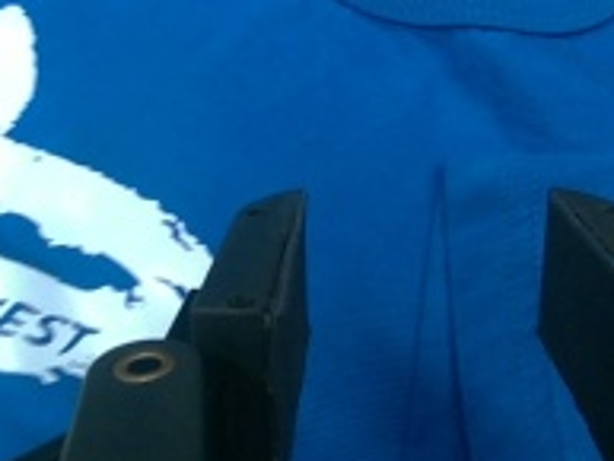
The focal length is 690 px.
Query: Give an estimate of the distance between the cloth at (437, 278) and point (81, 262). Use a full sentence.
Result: From the cloth at (437, 278) to point (81, 262) it is 7.2 cm.
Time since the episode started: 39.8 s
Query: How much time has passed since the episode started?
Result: 39.8 s
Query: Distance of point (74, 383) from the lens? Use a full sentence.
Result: Relative to the camera, point (74, 383) sits at a depth of 13.3 cm.
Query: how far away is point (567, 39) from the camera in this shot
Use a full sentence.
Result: Point (567, 39) is at a depth of 16.5 cm.
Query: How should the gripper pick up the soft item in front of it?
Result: Pinch a raised fold gently
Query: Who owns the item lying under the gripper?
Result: The photo doesn't show who owns it, so I can't tell.
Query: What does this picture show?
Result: A close view of blue fabric with a white print on the left, seen between the dark jaws of a gripper.
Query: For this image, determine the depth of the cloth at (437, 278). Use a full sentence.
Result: The camera is separated from the cloth at (437, 278) by 14.1 cm.
